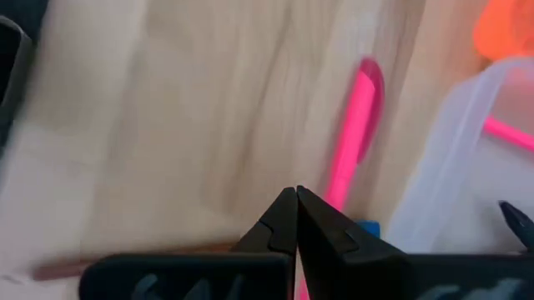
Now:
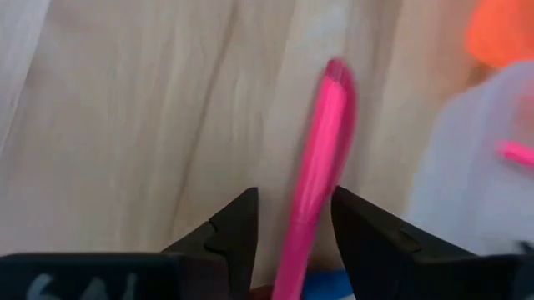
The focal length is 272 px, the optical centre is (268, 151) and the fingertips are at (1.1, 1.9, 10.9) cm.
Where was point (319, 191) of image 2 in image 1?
[353, 158]
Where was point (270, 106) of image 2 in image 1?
[314, 94]
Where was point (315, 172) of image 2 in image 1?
[349, 145]
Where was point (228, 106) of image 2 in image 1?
[281, 94]
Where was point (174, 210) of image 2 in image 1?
[238, 176]
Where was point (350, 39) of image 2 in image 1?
[380, 40]
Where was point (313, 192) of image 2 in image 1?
[347, 159]
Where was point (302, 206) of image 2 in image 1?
[339, 167]
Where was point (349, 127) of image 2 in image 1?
[376, 111]
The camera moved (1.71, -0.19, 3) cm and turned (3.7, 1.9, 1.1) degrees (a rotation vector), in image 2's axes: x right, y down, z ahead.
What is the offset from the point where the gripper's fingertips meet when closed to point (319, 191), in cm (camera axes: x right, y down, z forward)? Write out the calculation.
In image 1: (353, 158)
Lens distortion: small
Without the rotation = (353, 158) rotated by (-3.7, -1.9, -1.1) degrees = (344, 174)
Shift in x = 344 - 319 = 25 px
Pixels from centre = 344 - 268 = 76 px
Depth = (focal length * move right - pixels from centre * move ahead) / shift = (272 * 1.71 - 76 * 3) / 25 = (465.12 - 228) / 25 = 237.12 / 25 = 9.5 cm
Right of the camera = (x - centre x) * depth / focal length = (319 - 268) * 9.5 / 272 = 1.8 cm
Down from the camera = (y - centre y) * depth / focal length = (191 - 151) * 9.5 / 272 = 1.4 cm
Offset = (right, down, depth) - fingertips = (1.8, 1.4, 9.5) - (1.1, 1.9, 10.9) = (0.7, -0.5, -1.4) cm
Between the fingers? yes
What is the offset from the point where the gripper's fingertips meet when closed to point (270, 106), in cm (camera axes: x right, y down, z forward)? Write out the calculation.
In image 1: (314, 94)
Lens distortion: small
Without the rotation = (314, 94) rotated by (-3.7, -1.9, -1.1) degrees = (303, 112)
Shift in x = 303 - 270 = 33 px
Pixels from centre = 303 - 268 = 35 px
Depth = (focal length * move right - pixels from centre * move ahead) / shift = (272 * 1.71 - 35 * 3) / 33 = (465.12 - 105) / 33 = 360.12 / 33 = 10.9 cm
Right of the camera = (x - centre x) * depth / focal length = (270 - 268) * 10.9 / 272 = 0.1 cm
Down from the camera = (y - centre y) * depth / focal length = (106 - 151) * 10.9 / 272 = -1.8 cm
Offset = (right, down, depth) - fingertips = (0.1, -1.8, 10.9) - (1.1, 1.9, 10.9) = (-1.0, -3.7, 0.0) cm
Between the fingers? no
